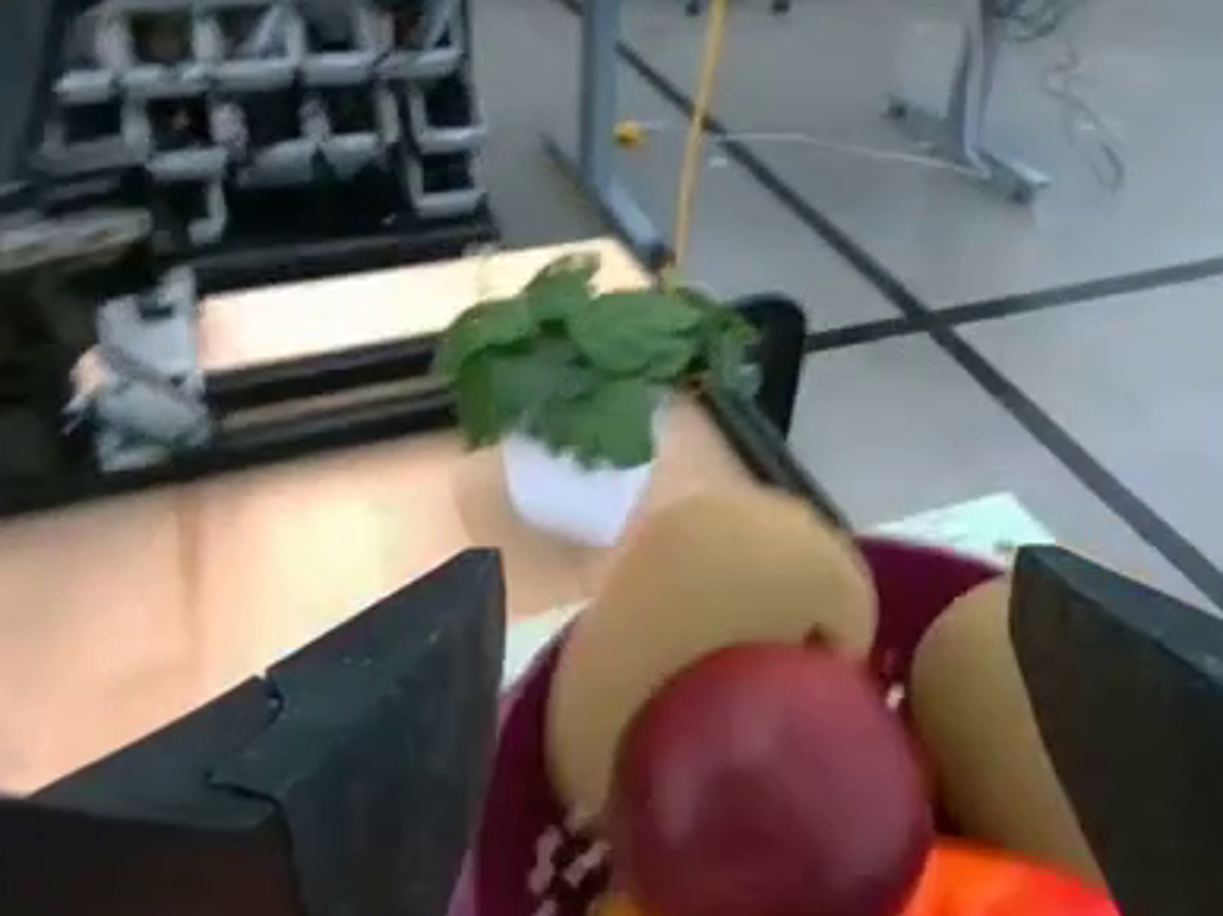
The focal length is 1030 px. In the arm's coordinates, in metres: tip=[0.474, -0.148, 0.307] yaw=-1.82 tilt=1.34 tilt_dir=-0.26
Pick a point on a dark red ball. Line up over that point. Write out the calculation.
Dark red ball: at (766, 765)
Spot straight below the gripper: (720, 832)
Offset right in the image: about 0.007 m
Offset up in the image: about 0.007 m
Image right, in the arm's axes = (cos(yaw), sin(yaw)) = (cos(-1.82), sin(-1.82)) = (-0.247, -0.969)
Image up, in the arm's axes = (-sin(yaw), cos(yaw)) = (0.969, -0.247)
Move = offset right * image right + offset up * image up = 0.007 * (-0.247, -0.969) + 0.007 * (0.969, -0.247) = (0.005, -0.009) m
Target = tip + move = (0.474, -0.148) + (0.005, -0.009) = (0.479, -0.157) m
Length of the move = sqrt(0.005^2 + (-0.009)^2) = 0.010 m
Lined up before moving (within 0.02 m)? 0.010 < 0.02, so yes
